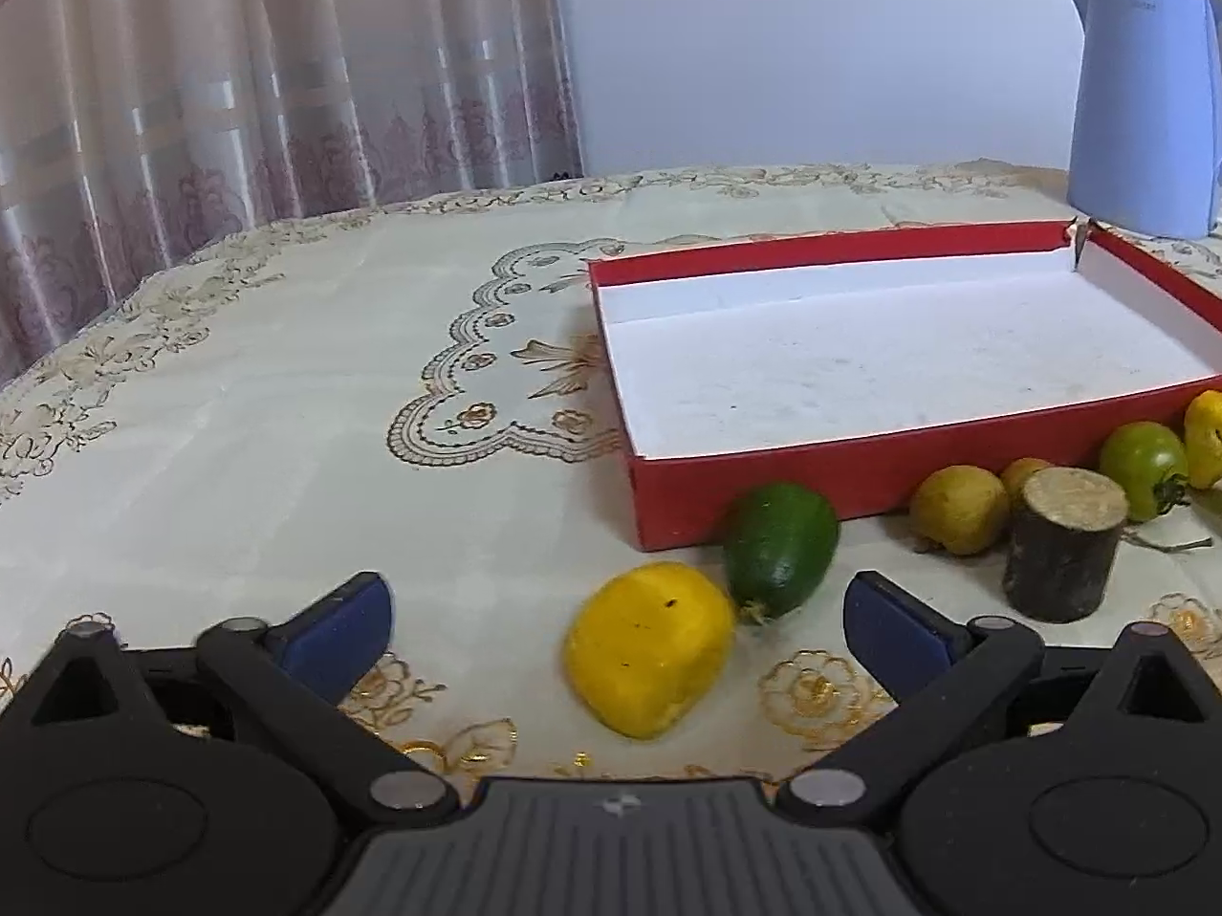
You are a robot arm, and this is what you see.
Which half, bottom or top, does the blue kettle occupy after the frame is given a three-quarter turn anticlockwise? Bottom.
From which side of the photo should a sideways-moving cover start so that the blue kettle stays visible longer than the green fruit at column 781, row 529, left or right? Left.
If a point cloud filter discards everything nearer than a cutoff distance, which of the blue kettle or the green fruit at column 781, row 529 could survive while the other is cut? The blue kettle.
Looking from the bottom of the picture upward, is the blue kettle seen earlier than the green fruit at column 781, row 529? No.
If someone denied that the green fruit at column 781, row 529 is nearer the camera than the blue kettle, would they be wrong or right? Wrong.
